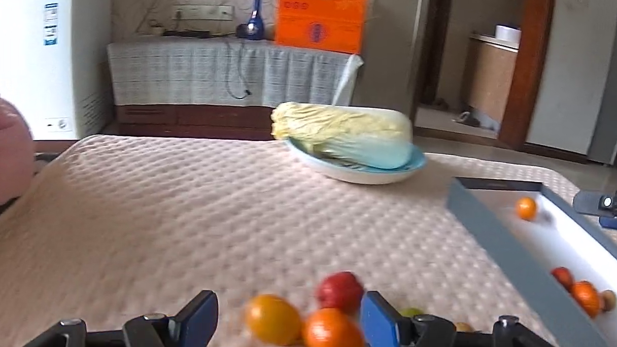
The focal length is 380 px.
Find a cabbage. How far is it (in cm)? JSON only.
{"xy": [366, 136], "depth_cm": 49.3}
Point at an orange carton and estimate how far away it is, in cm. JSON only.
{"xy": [320, 10], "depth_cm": 156.5}
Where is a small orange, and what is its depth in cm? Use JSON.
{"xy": [332, 335], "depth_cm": 22.3}
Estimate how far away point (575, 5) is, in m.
1.873
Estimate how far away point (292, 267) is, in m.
0.327
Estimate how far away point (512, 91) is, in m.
2.430
